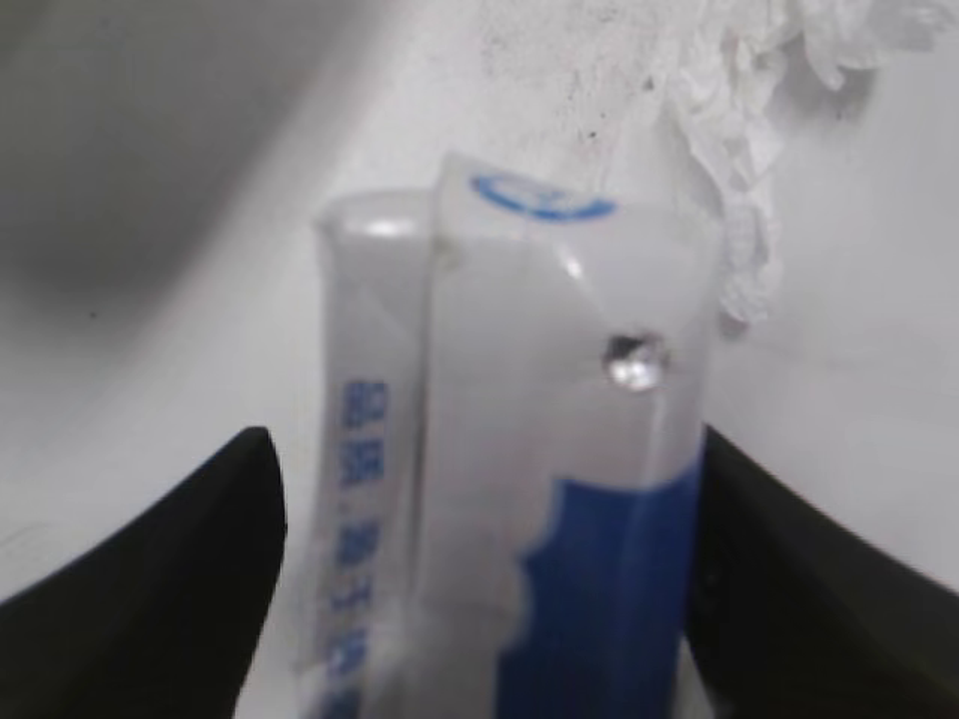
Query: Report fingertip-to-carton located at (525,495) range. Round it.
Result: 6 cm
